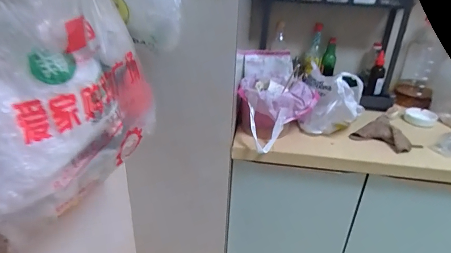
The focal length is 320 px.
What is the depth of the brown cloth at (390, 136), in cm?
97.1
